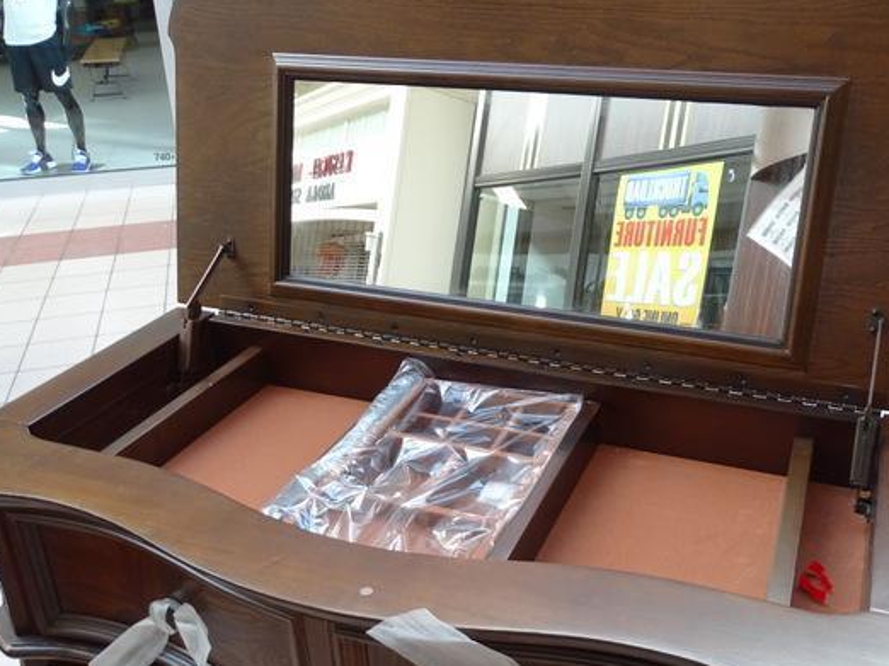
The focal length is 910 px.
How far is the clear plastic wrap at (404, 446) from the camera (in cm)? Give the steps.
Edges: (264, 512), (583, 400)
Real span ≈ 41.7 cm
Span in the image = sqrt((583 - 264)^2 + (512 - 400)^2) = 338 px
Depth = focal length * real span / span in the image = 910 * 41.7 / 338 = 112.3 cm
